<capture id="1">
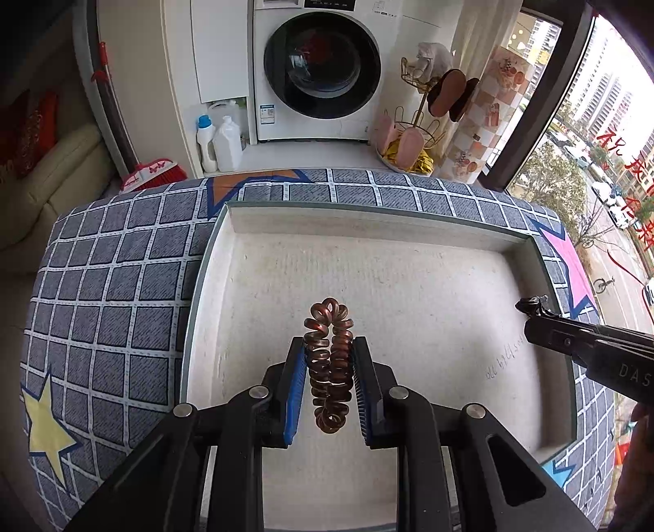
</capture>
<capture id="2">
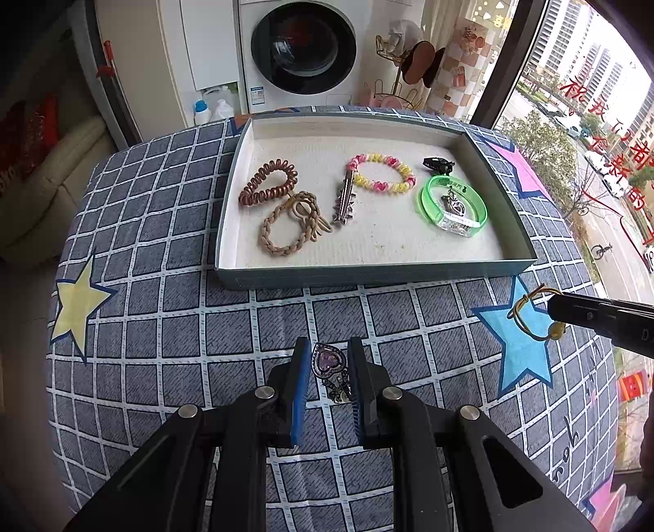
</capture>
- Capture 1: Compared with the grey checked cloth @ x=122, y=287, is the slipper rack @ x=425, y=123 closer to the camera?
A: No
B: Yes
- A: No
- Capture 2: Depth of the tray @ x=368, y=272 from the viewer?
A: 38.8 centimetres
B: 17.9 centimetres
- B: 17.9 centimetres
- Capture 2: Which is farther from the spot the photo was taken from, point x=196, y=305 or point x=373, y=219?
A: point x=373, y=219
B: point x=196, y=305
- A: point x=373, y=219
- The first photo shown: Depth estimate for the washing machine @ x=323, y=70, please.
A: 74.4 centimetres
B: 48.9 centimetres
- A: 74.4 centimetres
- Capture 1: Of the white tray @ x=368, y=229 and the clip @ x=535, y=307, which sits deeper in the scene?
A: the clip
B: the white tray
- B: the white tray
